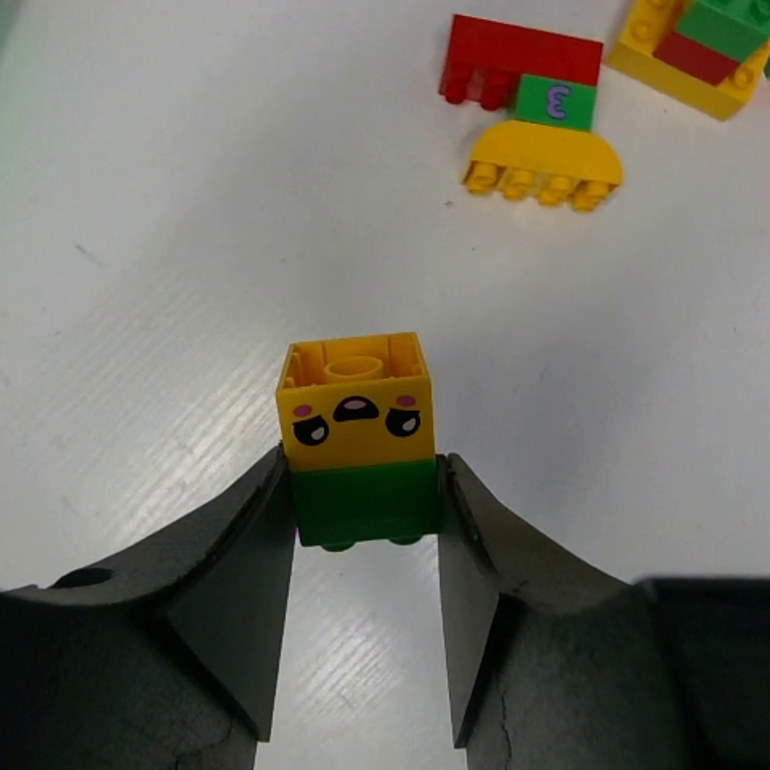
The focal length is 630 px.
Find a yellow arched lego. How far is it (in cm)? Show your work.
Location: (552, 164)
Edge pixels: (471, 153), (623, 178)
Size in pixels = √((623 − 471)² + (178 − 153)²) = 154 px
Real size ≈ 6.3 cm
Distance = focal length × real size / size in pixels = 630 × 6.3 / 154 = 25.8 cm
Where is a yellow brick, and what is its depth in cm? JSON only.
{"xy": [639, 23], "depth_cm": 26.8}
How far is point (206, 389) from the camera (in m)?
0.277
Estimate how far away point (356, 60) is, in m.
0.282
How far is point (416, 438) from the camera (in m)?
0.130
